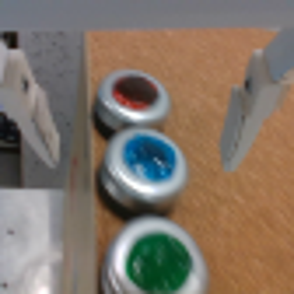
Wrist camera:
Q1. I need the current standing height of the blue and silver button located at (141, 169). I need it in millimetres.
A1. 44

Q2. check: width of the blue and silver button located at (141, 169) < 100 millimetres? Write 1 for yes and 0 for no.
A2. 1

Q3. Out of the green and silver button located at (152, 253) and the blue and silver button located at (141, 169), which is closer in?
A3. green and silver button

